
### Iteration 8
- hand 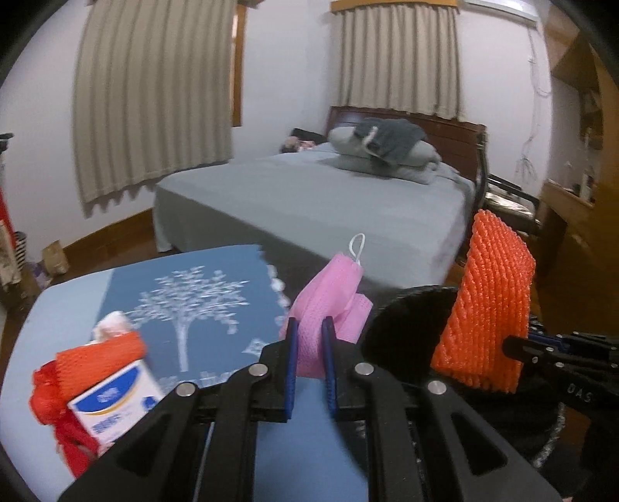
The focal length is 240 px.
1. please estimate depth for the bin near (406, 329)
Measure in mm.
Maybe 332mm.
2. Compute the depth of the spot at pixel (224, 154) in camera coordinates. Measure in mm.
Somewhere near 2096mm.

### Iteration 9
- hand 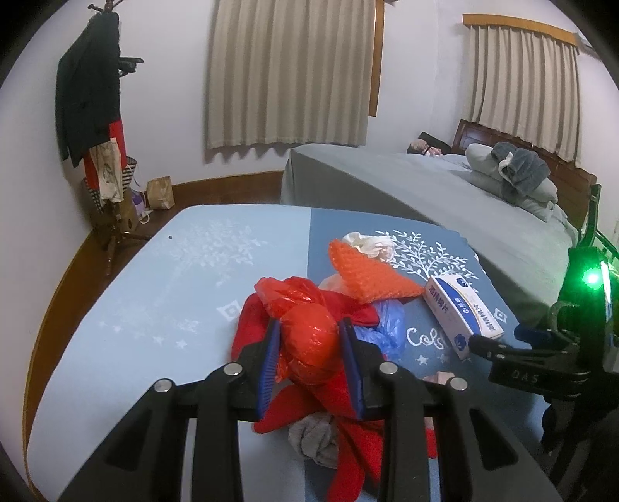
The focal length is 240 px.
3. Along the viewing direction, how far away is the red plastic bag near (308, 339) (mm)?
About 116mm.

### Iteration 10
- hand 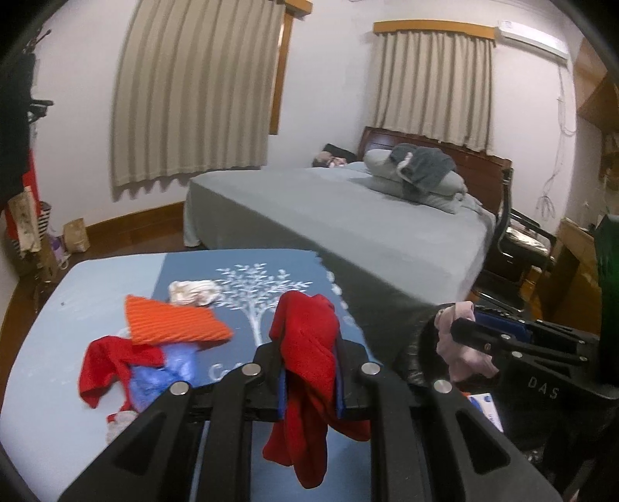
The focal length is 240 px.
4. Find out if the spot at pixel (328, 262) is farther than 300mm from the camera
Yes.
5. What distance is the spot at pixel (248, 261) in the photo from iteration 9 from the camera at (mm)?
That's 310mm.
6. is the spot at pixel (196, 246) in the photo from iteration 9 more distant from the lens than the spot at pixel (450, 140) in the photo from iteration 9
No.
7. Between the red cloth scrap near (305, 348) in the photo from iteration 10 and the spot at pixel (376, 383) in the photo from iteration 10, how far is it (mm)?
Roughly 35mm.
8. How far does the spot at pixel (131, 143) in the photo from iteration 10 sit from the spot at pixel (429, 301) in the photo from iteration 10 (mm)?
Around 2145mm, point to point.
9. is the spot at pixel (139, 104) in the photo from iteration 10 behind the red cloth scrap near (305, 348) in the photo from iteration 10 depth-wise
Yes.
